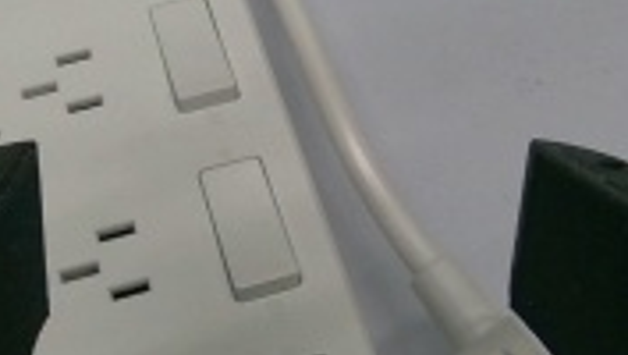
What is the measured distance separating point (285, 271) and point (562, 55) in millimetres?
103

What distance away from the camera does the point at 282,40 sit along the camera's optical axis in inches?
8.00

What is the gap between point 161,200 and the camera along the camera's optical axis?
0.158m

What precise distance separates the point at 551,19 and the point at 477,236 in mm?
67

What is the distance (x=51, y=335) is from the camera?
0.145 m

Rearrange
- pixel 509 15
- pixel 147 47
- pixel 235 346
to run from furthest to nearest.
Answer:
pixel 509 15 → pixel 147 47 → pixel 235 346

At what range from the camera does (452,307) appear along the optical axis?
157 mm

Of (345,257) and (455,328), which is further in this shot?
(345,257)

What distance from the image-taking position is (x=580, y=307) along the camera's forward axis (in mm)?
99

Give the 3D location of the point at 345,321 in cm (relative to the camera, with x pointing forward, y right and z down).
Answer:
(15.1, 0.6, 2.8)

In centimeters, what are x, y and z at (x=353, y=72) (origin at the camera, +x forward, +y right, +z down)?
(20.2, 0.9, -2.7)

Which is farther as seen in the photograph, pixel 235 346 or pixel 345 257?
pixel 345 257

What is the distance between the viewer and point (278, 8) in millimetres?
195

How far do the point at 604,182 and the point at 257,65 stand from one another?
3.76 inches

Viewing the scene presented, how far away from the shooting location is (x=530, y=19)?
213 millimetres

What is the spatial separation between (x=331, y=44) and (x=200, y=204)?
0.222ft

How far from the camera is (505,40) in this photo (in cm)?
20.9

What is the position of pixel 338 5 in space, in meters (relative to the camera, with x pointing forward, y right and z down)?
(0.210, 0.006, -0.046)

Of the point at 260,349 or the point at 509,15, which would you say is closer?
the point at 260,349

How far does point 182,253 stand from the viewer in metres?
0.154

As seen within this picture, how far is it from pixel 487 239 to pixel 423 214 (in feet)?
0.052

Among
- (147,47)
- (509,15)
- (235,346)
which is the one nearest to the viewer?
(235,346)

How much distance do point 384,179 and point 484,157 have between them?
0.037 m
